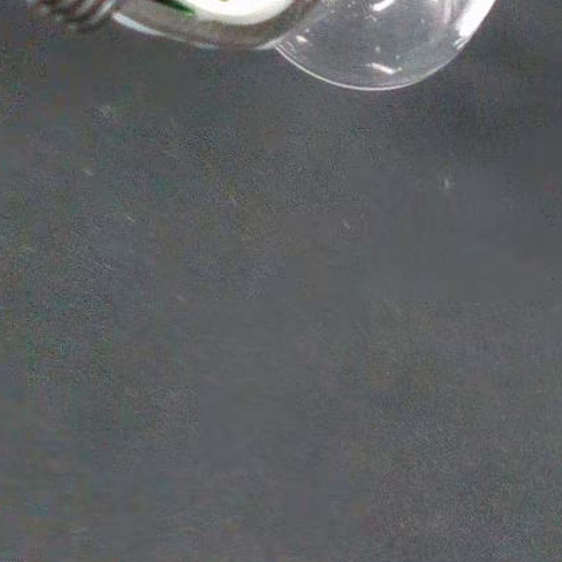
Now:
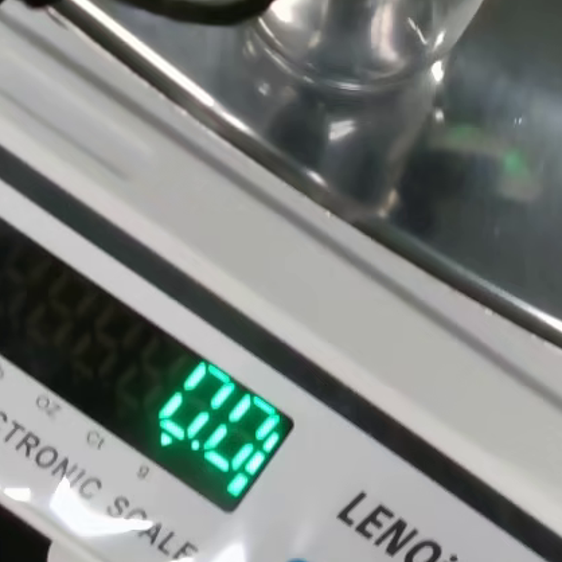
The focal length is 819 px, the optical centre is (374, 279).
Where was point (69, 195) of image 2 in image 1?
out of view
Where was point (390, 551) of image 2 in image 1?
out of view
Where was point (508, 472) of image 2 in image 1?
out of view
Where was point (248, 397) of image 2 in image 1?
out of view
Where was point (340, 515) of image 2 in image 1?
out of view
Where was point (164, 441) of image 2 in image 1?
out of view
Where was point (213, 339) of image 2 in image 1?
out of view
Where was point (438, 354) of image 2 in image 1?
out of view
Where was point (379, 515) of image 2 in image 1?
out of view
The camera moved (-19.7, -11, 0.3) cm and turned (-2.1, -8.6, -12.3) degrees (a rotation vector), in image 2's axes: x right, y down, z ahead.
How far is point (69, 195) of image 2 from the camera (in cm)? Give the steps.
Match in image 1: out of view, so can't triangulate
Depth by eye ≈ 17.3 cm
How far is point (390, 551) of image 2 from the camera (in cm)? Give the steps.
Match in image 1: out of view, so can't triangulate
Depth by eye ≈ 17.1 cm
